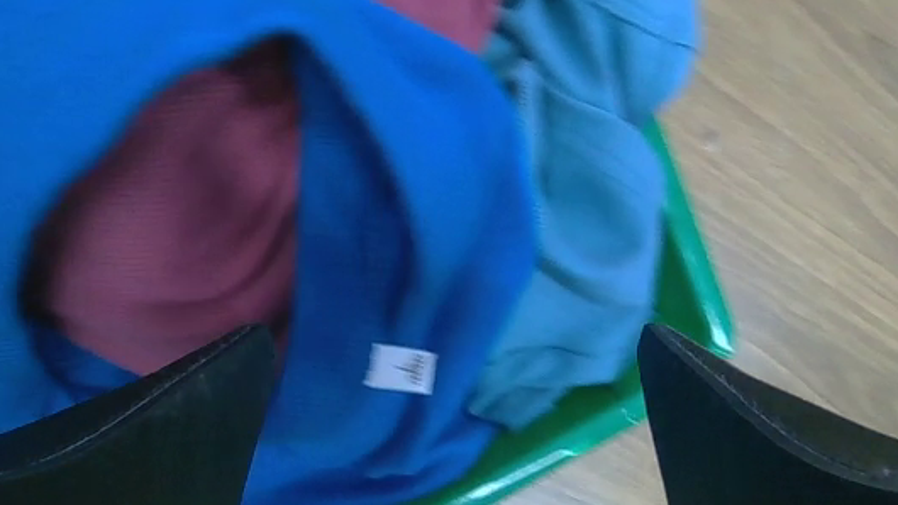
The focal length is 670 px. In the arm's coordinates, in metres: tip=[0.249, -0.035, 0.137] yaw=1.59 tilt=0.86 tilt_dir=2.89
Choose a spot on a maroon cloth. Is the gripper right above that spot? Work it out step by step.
Maroon cloth: at (166, 249)
Going straight down, the gripper lands at: (428, 325)
Gap right in the image ≈ -0.061 m
Gap up in the image ≈ 0.021 m
Image right, in the arm's axes = (cos(yaw), sin(yaw)) = (cos(1.59), sin(1.59)) = (-0.019, 1.000)
Image up, in the arm's axes = (-sin(yaw), cos(yaw)) = (-1.000, -0.019)
Move = gap right × image right + gap up × image up = -0.061 × (-0.019, 1.000) + 0.021 × (-1.000, -0.019) = (-0.020, -0.061) m
New position = tip + move = (0.249, -0.035) + (-0.020, -0.061) = (0.229, -0.096) m
Distance to move = √((-0.020)² + (-0.061)²) = 0.064 m
Lined up (within 0.02 m)? 0.064 ≥ 0.02, so no
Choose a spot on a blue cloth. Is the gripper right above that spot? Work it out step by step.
Blue cloth: at (597, 39)
Going straight down, the gripper lands at: (428, 325)
Gap right in the image ≈ 0.054 m
Gap up in the image ≈ 0.080 m
Image right, in the arm's axes = (cos(yaw), sin(yaw)) = (cos(1.59), sin(1.59)) = (-0.019, 1.000)
Image up, in the arm's axes = (-sin(yaw), cos(yaw)) = (-1.000, -0.019)
Move = gap right × image right + gap up × image up = 0.054 × (-0.019, 1.000) + 0.080 × (-1.000, -0.019) = (-0.081, 0.052) m
New position = tip + move = (0.249, -0.035) + (-0.081, 0.052) = (0.168, 0.017) m
Distance to move = √((-0.081)² + 0.052²) = 0.096 m
Lined up (within 0.02 m)? 0.096 ≥ 0.02, so no
